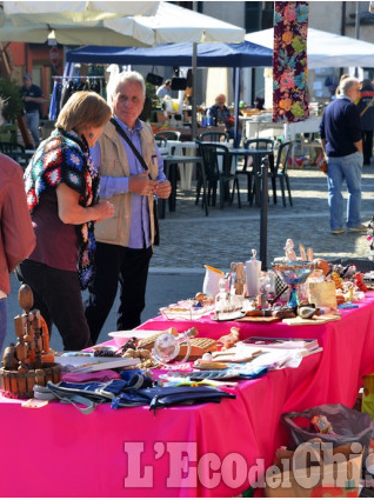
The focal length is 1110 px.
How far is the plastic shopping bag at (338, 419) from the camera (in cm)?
449.2
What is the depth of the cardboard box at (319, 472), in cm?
409.4
